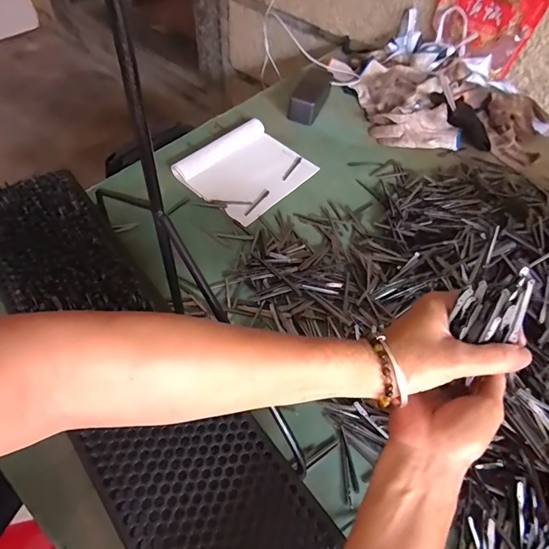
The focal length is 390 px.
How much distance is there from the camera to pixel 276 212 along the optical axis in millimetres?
635

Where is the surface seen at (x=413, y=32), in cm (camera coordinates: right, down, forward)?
(30.2, -52.5, 84.3)

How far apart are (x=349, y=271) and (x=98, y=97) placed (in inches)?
61.48

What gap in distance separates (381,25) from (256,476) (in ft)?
3.364

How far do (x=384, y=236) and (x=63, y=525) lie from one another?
53.4 cm

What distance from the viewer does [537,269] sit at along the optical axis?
19.35 inches

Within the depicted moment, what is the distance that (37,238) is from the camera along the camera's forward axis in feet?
1.515

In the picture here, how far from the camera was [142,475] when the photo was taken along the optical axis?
1.130 feet

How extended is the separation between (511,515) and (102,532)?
0.396 metres

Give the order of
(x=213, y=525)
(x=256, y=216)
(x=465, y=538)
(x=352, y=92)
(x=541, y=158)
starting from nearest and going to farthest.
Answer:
(x=213, y=525)
(x=465, y=538)
(x=256, y=216)
(x=541, y=158)
(x=352, y=92)

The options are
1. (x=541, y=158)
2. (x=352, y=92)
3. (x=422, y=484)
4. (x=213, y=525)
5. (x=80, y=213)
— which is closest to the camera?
(x=422, y=484)

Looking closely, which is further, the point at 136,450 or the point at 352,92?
the point at 352,92

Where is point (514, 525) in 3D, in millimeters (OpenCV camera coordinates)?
(234, 244, 377)

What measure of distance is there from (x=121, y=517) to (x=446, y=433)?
27.3cm

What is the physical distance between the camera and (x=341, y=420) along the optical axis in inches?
17.50

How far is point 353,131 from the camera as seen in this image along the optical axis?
77.4cm

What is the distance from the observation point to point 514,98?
787 millimetres

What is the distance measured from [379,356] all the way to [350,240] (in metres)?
0.350

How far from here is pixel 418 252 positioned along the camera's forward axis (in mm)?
547

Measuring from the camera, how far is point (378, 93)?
0.814m

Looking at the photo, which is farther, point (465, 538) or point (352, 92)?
point (352, 92)

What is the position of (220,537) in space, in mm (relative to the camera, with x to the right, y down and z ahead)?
(-44, 218, 322)

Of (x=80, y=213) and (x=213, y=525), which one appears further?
(x=80, y=213)
